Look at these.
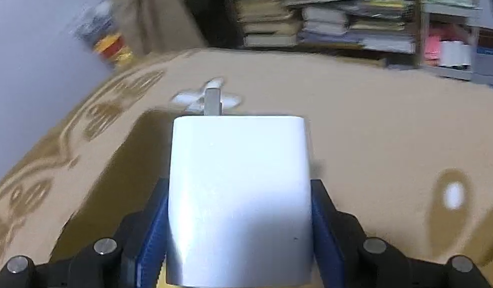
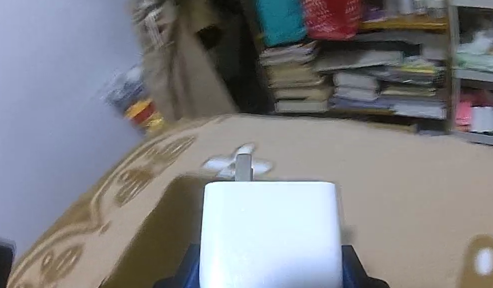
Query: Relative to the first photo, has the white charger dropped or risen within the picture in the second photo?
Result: Dropped.
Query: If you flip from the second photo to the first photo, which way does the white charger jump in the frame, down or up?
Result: Up.
